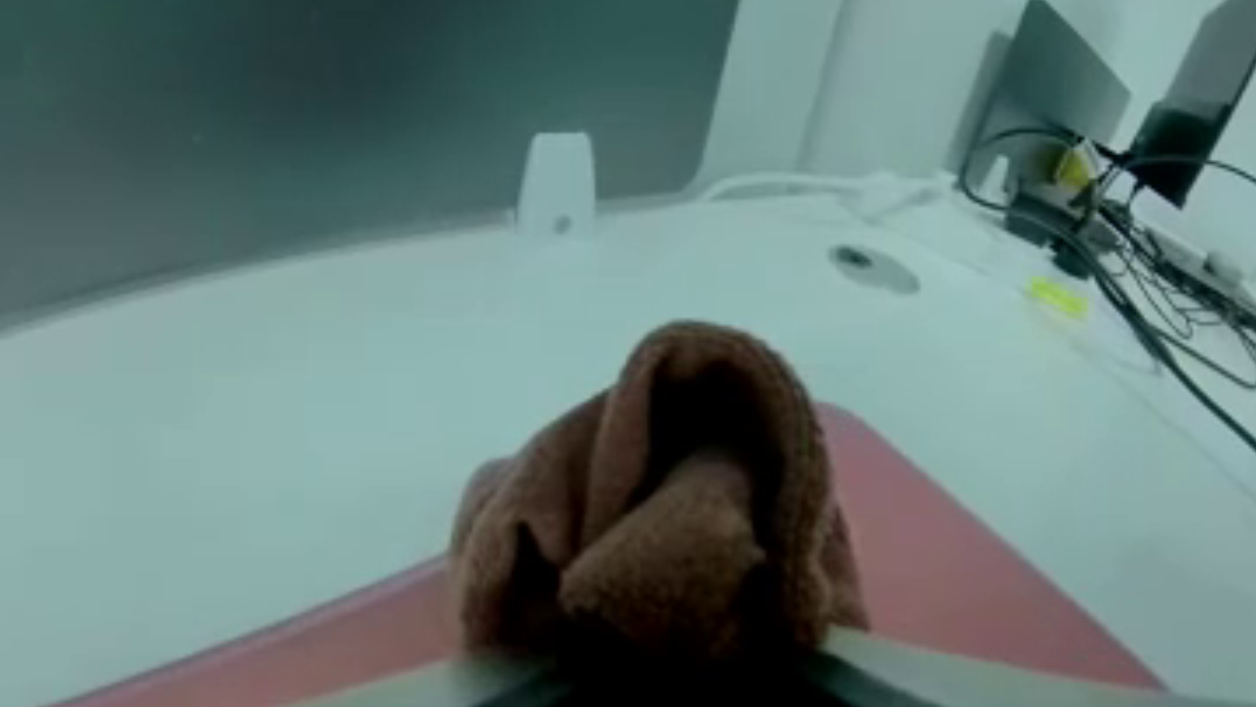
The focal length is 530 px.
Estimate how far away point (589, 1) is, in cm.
21.5
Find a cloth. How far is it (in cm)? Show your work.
Location: (662, 491)
Opposite edges: (616, 380), (669, 666)
Span in pixels = √((669 - 616)² + (666 - 380)²) = 291 px
Real span ≈ 5.3 cm
Distance from the camera = focal length · real span / span in pixels = 530 · 5.3 / 291 = 9.7 cm
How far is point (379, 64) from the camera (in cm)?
17.8
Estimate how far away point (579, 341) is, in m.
0.214
